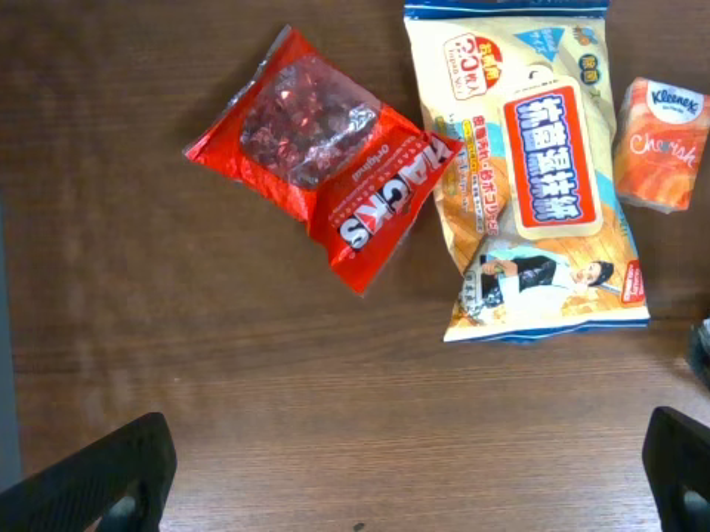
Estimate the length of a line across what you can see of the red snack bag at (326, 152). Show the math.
Actual span ≈ 13.7 cm
Endpoints: (245, 87), (412, 221)
Apparent span = √((412 - 245)² + (221 - 87)²) = 214 px
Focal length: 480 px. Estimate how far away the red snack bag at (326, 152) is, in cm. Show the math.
Distance = focal length × actual span / apparent span = 480 × 13.7 / 214 = 30.7 cm
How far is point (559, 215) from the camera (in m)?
0.284
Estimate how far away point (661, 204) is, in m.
0.305
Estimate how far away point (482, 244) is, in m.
0.284
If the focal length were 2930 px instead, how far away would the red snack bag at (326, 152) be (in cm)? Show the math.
Distance = focal length × actual span / apparent span = 2930 × 13.7 / 214 = 187.6 cm
